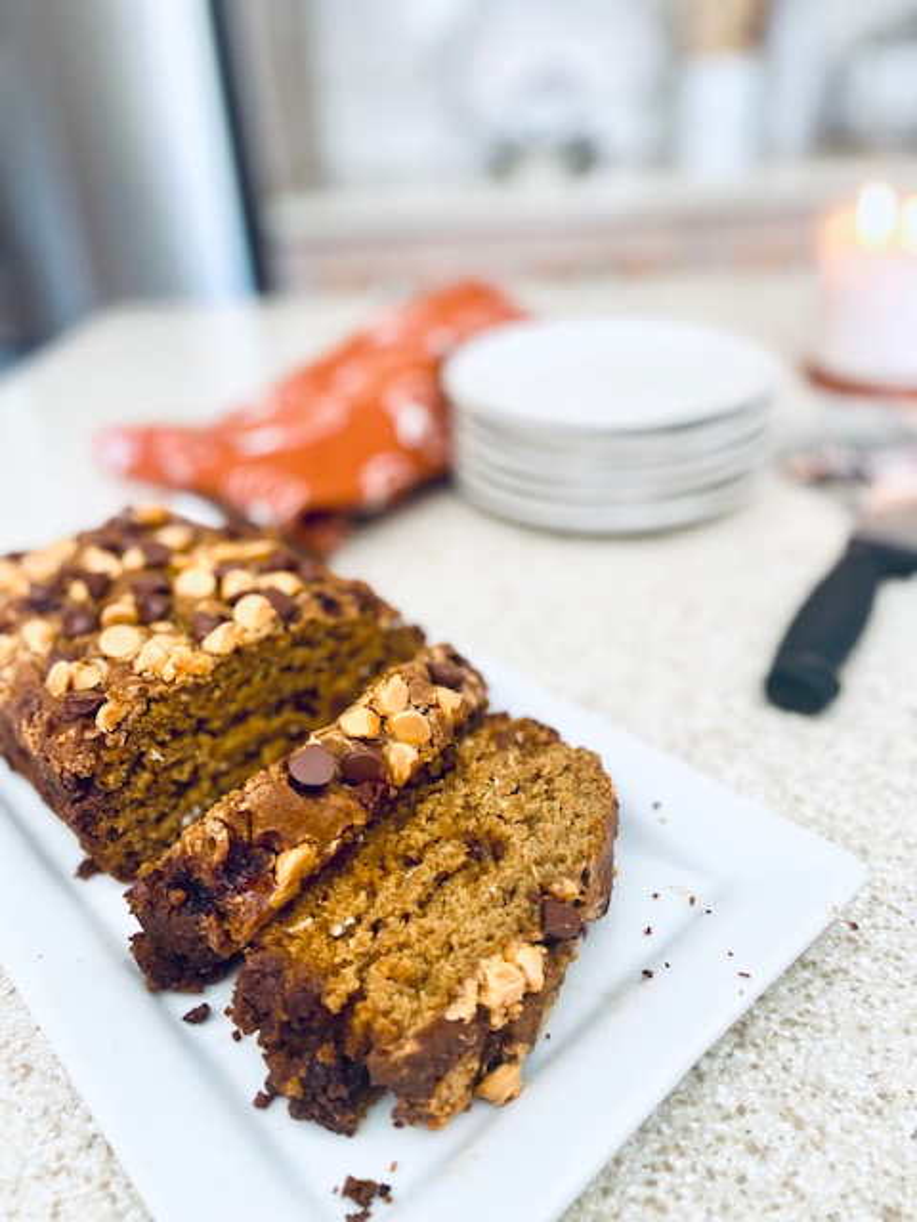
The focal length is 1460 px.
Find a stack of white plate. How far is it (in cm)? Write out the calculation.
Pixel: (608, 422)
Endpoints: (455, 426), (765, 419)
Span in the image = √((765 − 455)² + (426 − 419)²) = 310 px
Physical span ≈ 13.9 cm
Distance = focal length × physical span ÷ span in the image = 1460 × 13.9 ÷ 310 = 65.5 cm
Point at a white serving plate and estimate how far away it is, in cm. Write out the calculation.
Pixel: (608, 373)
Endpoints: (444, 377), (776, 373)
Span in the image = √((776 − 444)² + (377 − 373)²) = 332 px
Physical span ≈ 15.7 cm
Distance = focal length × physical span ÷ span in the image = 1460 × 15.7 ÷ 332 = 69.0 cm
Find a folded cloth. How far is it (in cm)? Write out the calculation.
Pixel: (325, 426)
Endpoints: (119, 472), (520, 316)
Span in the image = √((520 − 119)² + (472 − 316)²) = 430 px
Physical span ≈ 20.3 cm
Distance = focal length × physical span ÷ span in the image = 1460 × 20.3 ÷ 430 = 68.9 cm
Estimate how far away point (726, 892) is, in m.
0.47
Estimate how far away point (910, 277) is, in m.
0.70
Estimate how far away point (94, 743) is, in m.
0.48
